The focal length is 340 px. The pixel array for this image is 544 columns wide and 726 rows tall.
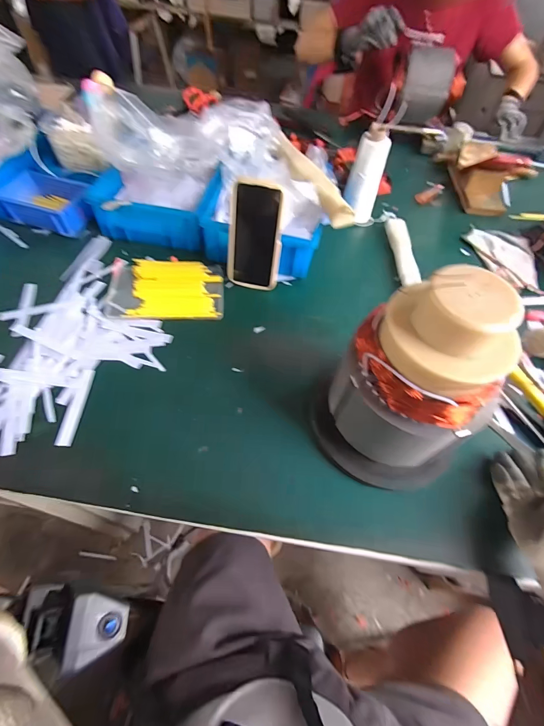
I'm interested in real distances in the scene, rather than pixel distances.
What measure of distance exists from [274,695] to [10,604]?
1.140 ft

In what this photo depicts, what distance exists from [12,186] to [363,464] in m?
0.780

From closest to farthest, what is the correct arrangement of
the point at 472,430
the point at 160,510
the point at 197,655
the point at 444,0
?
the point at 472,430 < the point at 160,510 < the point at 197,655 < the point at 444,0

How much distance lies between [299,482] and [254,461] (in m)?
0.066

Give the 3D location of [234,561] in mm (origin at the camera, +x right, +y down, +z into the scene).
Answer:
(-60, 314, 530)

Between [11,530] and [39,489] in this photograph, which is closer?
[39,489]

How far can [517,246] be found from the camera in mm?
688

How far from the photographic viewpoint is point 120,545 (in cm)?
103.9

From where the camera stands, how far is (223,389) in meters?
0.483

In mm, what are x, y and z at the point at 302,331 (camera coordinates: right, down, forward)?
(48, -50, 534)

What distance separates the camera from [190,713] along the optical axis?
0.395 meters

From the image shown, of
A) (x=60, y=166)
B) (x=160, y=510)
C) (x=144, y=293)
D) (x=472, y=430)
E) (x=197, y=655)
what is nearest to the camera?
(x=472, y=430)

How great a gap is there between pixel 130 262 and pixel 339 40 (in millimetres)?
924

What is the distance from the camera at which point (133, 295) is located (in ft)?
1.847

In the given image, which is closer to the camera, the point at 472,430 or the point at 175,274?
the point at 472,430

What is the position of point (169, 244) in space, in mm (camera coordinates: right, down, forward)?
(-192, -222, 630)

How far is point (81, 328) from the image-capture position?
52.3cm

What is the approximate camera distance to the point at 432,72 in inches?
32.67

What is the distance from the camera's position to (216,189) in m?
0.601

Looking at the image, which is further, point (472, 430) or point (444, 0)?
point (444, 0)

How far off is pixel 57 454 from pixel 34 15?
2.420 meters

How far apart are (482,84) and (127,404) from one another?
7.885ft

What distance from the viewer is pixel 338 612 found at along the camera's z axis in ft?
3.218
